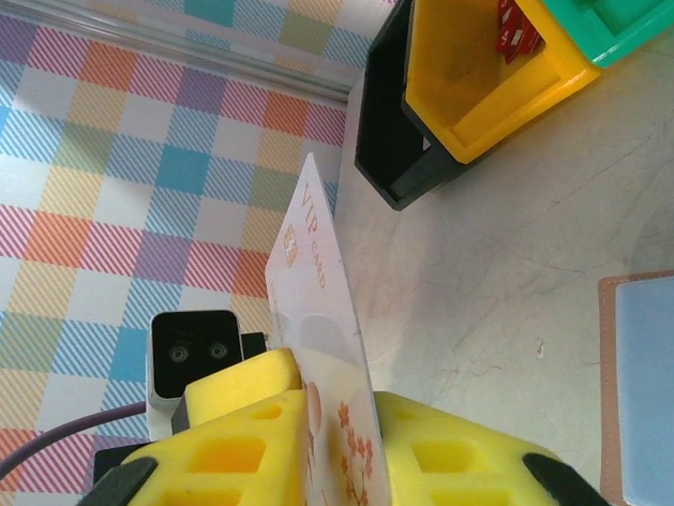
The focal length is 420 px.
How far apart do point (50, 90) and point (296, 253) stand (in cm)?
87.3

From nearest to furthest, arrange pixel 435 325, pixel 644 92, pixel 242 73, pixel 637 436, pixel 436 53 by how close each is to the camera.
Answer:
pixel 637 436
pixel 644 92
pixel 436 53
pixel 435 325
pixel 242 73

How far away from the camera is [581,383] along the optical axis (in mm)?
223

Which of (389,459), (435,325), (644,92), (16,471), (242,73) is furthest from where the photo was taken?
(242,73)

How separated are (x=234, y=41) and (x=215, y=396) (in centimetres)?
85.3

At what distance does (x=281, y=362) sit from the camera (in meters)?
0.117

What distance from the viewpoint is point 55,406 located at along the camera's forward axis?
661 mm

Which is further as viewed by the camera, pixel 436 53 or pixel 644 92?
pixel 436 53

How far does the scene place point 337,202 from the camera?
802 millimetres

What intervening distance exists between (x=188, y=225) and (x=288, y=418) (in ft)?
2.493

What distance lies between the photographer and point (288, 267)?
12.5 cm

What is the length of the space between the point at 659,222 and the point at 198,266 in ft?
2.309

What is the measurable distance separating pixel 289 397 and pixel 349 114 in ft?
2.698

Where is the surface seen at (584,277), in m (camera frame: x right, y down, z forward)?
(0.137, 0.013, 0.234)

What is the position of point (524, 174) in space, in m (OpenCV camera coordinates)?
(0.133, -0.056, 0.299)

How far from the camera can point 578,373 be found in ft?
0.741

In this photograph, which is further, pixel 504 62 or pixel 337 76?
pixel 337 76

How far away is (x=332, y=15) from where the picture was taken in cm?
72.5

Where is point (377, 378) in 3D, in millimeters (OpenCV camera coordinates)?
(46, 142, 476)

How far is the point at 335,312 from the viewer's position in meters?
0.092

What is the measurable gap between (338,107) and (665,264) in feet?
2.687

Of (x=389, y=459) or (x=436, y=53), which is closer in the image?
(x=389, y=459)

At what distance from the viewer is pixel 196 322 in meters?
0.203
